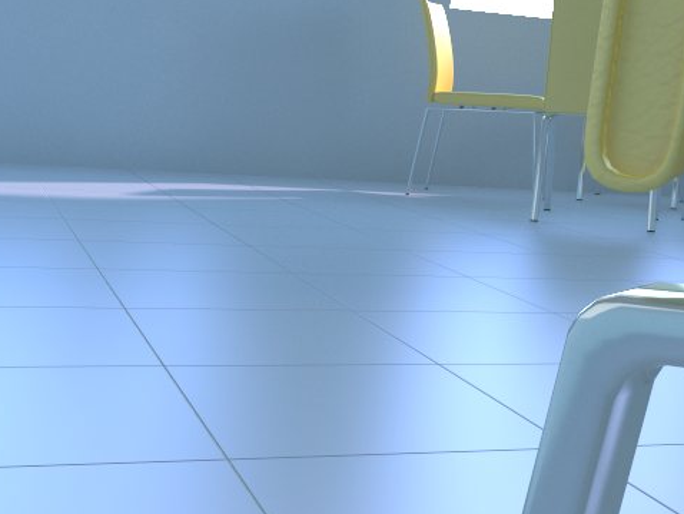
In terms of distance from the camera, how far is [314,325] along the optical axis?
1.87m

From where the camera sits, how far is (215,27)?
480 centimetres

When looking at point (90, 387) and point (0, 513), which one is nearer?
point (0, 513)

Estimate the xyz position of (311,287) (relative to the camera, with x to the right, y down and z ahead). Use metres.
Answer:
(-0.05, 0.05, 2.23)

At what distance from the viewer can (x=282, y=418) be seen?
134 centimetres

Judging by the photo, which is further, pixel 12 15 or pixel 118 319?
pixel 12 15

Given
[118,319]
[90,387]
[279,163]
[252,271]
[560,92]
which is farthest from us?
[279,163]

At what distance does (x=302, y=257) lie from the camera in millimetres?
2628

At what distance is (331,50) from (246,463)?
153 inches

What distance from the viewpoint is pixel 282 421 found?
1324 millimetres

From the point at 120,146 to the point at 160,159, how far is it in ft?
0.50

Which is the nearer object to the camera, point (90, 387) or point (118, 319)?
point (90, 387)

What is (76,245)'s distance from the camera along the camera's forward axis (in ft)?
8.46

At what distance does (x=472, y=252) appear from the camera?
2896 mm

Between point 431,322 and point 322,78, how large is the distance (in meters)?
3.09

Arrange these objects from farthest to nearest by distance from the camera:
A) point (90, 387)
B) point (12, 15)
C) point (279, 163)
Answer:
point (279, 163)
point (12, 15)
point (90, 387)

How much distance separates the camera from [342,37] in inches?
194

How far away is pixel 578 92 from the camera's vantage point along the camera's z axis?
3742mm

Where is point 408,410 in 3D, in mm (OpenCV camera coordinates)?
(74, 168, 1400)

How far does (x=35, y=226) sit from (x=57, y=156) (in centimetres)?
193

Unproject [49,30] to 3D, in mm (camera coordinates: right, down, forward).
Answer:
(-1041, -810, 4636)

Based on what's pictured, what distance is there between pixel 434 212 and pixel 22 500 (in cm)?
289

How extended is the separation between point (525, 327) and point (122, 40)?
3.08m
